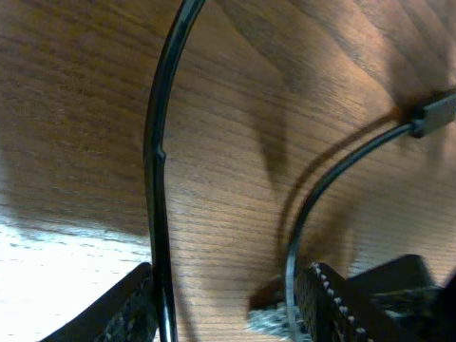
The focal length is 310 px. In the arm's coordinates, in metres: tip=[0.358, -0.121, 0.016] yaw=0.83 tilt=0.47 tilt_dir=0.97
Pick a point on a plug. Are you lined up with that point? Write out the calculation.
Plug: at (435, 113)
Spot straight below the gripper: (200, 235)
Gap right in the image ~ 0.116 m
Gap up in the image ~ 0.038 m
Image right, in the arm's axes = (cos(yaw), sin(yaw)) = (cos(0.83), sin(0.83)) = (0.675, 0.738)
Image up, in the arm's axes = (-sin(yaw), cos(yaw)) = (-0.738, 0.675)
Move = gap right * image right + gap up * image up = 0.116 * (0.675, 0.738) + 0.038 * (-0.738, 0.675) = (0.050, 0.111) m
Target = tip + move = (0.358, -0.121) + (0.050, 0.111) = (0.408, -0.010) m
Distance to move = sqrt(0.050**2 + 0.111**2) = 0.122 m
Lined up (within 0.02 m)? 0.122 >= 0.02, so no
